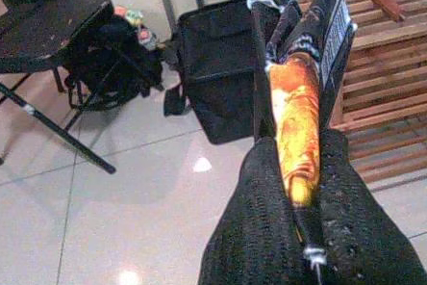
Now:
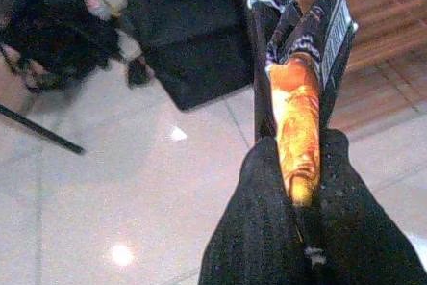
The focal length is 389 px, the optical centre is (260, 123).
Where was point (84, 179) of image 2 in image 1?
[112, 197]
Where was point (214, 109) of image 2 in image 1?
[243, 144]
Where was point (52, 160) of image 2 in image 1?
[85, 175]
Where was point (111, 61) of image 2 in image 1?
[151, 89]
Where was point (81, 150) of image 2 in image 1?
[113, 169]
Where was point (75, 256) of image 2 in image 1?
[94, 271]
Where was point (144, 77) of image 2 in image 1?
[180, 107]
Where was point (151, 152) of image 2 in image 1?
[179, 179]
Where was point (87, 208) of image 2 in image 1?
[111, 225]
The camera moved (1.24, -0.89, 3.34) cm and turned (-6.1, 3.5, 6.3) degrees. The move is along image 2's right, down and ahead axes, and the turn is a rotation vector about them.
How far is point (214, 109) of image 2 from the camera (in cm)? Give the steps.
Same point in image 1: (243, 144)
Lens distortion: small
Corrected for the turn = (243, 144) rotated by (6.1, -3.5, -6.3) degrees = (219, 106)
Disparity in x = 219 - 214 = 5 px, too small to triangulate
Depth: about 110.0 cm
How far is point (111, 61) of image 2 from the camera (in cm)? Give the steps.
Same point in image 1: (151, 89)
Lens distortion: small
Corrected for the turn = (151, 89) rotated by (6.1, -3.5, -6.3) degrees = (118, 60)
Disparity in x = 118 - 111 = 7 px, too small to triangulate
Depth: about 133.0 cm
